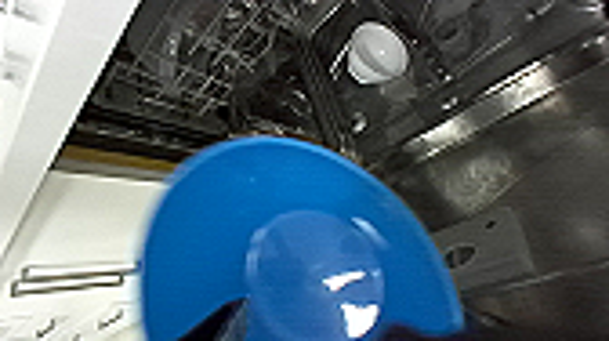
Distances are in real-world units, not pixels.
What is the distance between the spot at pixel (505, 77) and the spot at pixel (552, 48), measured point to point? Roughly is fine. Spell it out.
four inches
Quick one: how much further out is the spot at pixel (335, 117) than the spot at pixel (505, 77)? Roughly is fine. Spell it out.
nine inches
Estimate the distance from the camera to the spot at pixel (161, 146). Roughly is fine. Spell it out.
nineteen inches
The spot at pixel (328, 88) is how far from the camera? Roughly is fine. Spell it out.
twenty-nine inches
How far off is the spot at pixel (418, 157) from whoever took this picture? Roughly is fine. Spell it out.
twenty-five inches
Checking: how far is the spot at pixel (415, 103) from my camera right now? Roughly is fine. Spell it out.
twenty-seven inches
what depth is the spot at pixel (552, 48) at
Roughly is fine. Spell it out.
twenty-one inches
